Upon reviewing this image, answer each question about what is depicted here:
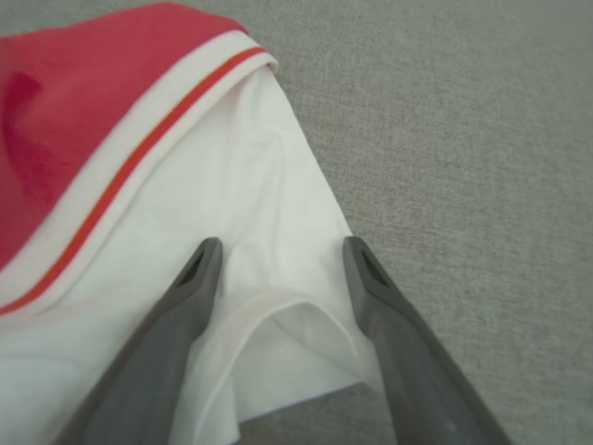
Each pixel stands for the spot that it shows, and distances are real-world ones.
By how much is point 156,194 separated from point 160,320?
0.045 m

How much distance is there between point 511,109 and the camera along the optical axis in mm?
146

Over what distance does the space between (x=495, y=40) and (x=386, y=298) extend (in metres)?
0.171

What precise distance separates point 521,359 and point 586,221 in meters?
0.067

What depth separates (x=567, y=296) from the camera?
11.1 cm

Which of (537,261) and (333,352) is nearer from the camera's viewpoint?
(333,352)

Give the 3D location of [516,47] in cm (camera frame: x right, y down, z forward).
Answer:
(12.0, -9.6, 17.2)

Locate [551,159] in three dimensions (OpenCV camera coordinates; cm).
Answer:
(10.9, -2.7, 13.7)

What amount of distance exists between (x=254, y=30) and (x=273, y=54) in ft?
0.059

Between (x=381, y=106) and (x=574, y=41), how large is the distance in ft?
0.507

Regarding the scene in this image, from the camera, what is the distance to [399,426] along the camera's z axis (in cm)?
6.6

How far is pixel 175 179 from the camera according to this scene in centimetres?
10.1

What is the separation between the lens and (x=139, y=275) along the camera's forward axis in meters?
0.089

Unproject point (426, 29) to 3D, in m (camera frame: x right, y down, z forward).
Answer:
(0.068, -0.101, 0.164)

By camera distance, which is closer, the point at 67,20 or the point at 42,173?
the point at 42,173

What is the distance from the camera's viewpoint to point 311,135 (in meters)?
0.119

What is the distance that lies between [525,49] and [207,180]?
0.189m

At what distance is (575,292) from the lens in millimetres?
112

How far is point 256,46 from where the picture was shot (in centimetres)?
11.3

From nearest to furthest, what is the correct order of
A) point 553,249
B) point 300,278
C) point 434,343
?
1. point 434,343
2. point 300,278
3. point 553,249

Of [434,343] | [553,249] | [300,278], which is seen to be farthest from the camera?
[553,249]

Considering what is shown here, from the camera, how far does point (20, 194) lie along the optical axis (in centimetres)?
8.1

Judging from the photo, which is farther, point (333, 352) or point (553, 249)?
point (553, 249)
